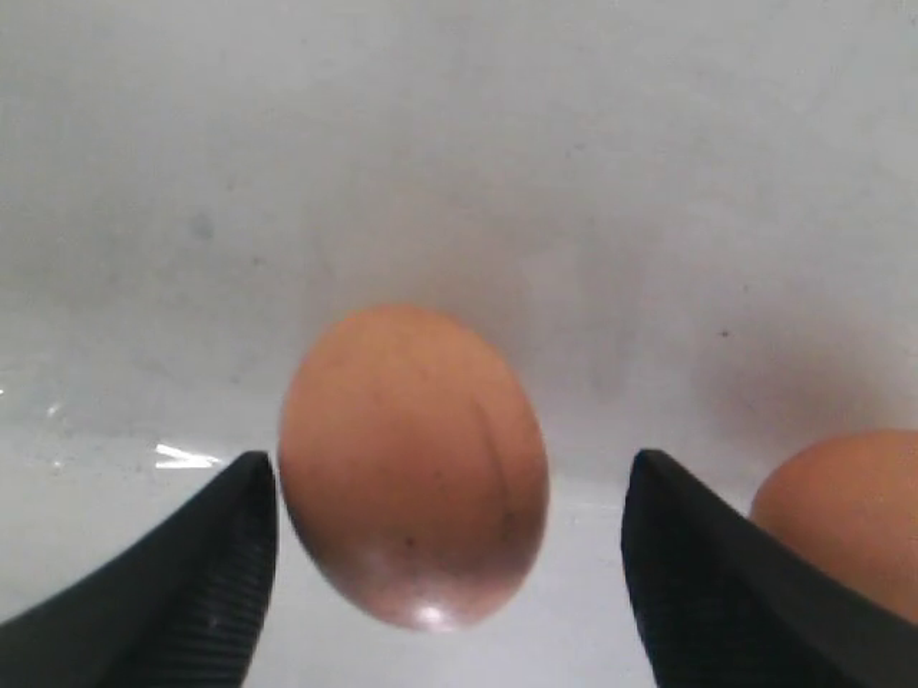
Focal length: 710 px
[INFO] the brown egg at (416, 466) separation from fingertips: 0.9 in
